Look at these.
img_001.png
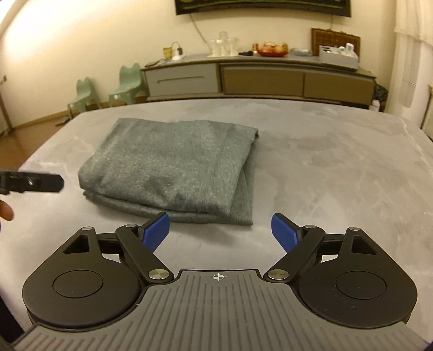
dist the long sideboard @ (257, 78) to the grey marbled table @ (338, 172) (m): 1.19
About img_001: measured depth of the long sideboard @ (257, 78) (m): 1.28
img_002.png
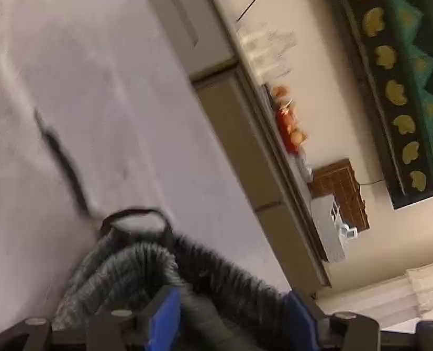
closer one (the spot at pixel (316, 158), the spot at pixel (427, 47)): spot at pixel (427, 47)
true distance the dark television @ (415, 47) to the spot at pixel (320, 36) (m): 0.44
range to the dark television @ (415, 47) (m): 1.53
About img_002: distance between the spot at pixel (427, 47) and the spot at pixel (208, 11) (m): 1.00
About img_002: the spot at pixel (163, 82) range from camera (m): 0.43
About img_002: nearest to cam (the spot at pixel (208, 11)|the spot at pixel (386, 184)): spot at pixel (208, 11)
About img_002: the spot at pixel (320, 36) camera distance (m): 1.67
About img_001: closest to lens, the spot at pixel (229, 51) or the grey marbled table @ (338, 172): grey marbled table @ (338, 172)
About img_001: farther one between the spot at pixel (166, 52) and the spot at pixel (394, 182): spot at pixel (166, 52)
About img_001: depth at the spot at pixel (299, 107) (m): 0.49
